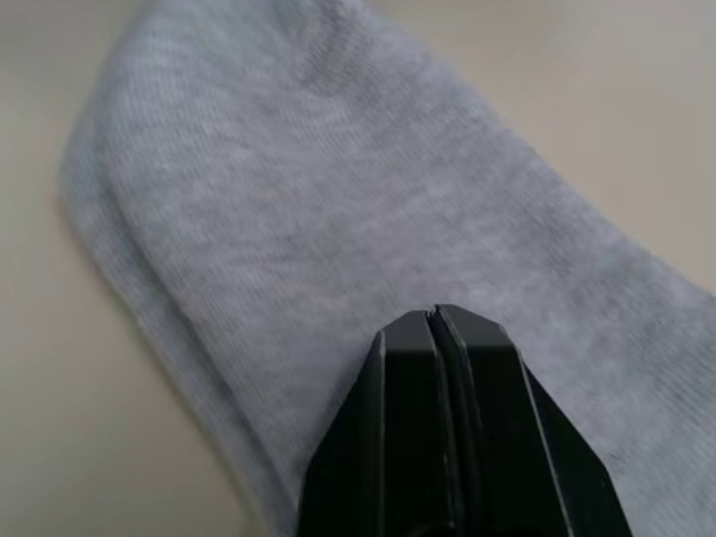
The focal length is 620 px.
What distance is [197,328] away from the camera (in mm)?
96

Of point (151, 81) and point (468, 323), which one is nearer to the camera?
point (468, 323)

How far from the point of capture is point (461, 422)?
2.58 inches

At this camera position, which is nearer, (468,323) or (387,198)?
(468,323)

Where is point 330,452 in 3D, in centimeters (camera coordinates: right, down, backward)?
(-0.3, 2.0, -6.6)

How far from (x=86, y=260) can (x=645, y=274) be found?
9.7cm

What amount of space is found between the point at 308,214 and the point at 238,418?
0.036m

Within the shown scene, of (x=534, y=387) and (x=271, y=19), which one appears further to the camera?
(x=271, y=19)

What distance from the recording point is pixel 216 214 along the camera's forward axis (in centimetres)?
10.3

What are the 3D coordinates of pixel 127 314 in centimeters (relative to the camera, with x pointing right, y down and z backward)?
(-3.9, 0.8, -10.8)

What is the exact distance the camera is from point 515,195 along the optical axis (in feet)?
0.367

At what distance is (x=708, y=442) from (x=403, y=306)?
5.1 cm

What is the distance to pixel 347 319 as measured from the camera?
9.9 cm

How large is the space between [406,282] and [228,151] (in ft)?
0.126

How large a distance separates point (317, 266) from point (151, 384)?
0.033m

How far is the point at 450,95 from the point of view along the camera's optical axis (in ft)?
0.397

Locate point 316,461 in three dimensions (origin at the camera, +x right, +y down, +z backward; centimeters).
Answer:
(-0.4, 2.1, -6.6)

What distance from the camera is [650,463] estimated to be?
0.087 m

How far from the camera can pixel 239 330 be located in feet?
0.308

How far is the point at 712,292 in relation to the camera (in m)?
0.099

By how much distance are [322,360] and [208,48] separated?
66 millimetres
